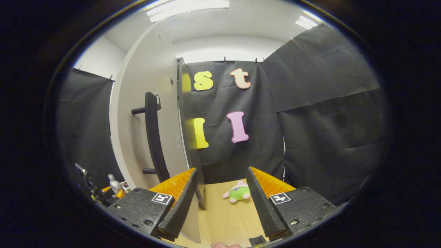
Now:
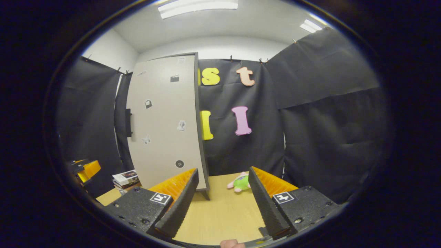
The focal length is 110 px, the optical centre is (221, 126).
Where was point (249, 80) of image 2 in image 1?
[245, 82]
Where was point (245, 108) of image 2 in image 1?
[241, 113]
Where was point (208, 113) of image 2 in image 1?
[202, 120]
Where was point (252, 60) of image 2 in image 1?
[247, 61]
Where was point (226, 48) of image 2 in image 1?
[220, 49]
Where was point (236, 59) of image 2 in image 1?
[230, 60]
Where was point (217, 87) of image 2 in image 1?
[210, 92]
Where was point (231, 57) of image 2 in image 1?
[224, 58]
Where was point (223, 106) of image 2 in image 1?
[217, 112]
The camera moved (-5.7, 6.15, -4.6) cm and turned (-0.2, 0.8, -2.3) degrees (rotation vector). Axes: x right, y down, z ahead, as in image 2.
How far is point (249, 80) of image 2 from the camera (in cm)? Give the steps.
Match in image 1: (245, 82)
Lens distortion: too large to triangulate
Estimated depth: about 102.7 cm
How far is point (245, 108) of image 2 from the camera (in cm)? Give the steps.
Match in image 1: (241, 113)
Lens distortion: small
With the camera's turn undone = (241, 113) rotated by (0.2, -0.8, 2.3) degrees = (240, 113)
Disparity in x = 240 - 245 = -5 px, too small to triangulate
Estimated depth: about 99.0 cm
